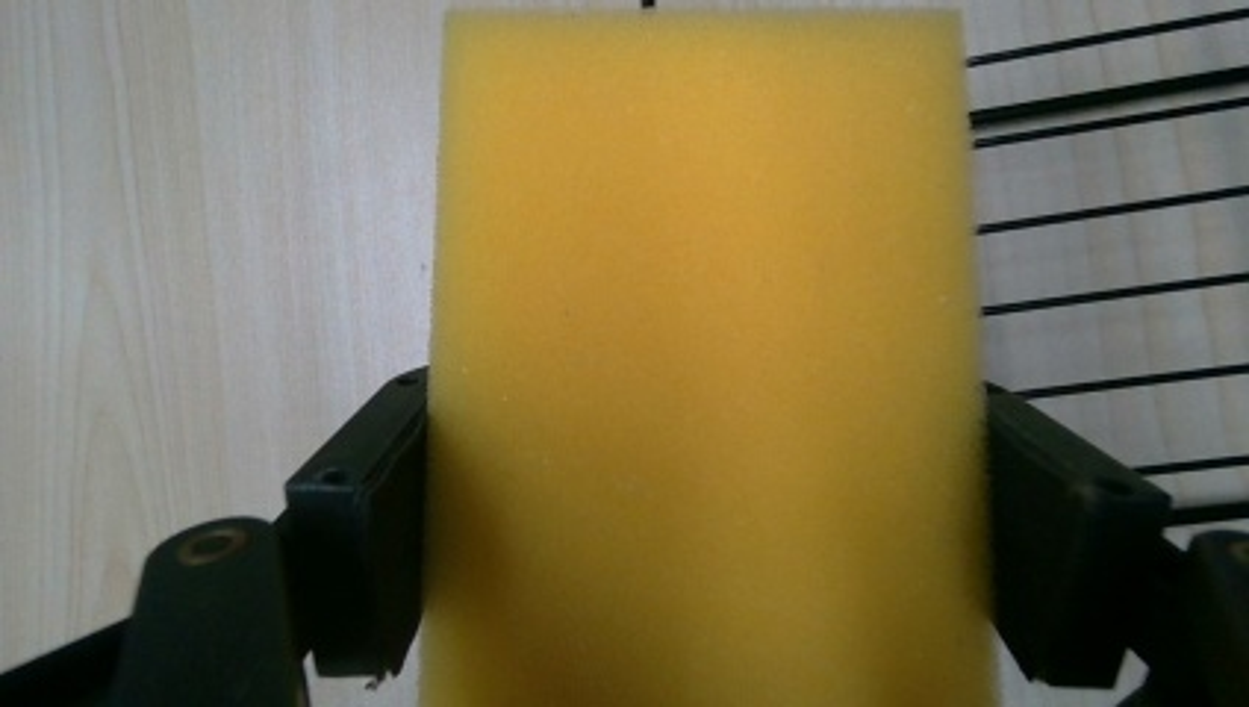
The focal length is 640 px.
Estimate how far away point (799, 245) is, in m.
0.073
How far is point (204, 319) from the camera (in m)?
0.187
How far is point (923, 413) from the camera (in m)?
0.073
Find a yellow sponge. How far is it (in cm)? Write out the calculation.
Pixel: (705, 366)
Opposite edges: (434, 359), (976, 359)
Size in pixels = 976 − 434 = 542 px
Actual size ≈ 6.4 cm
Distance from the camera = focal length × actual size / size in pixels = 640 × 6.4 / 542 = 7.6 cm
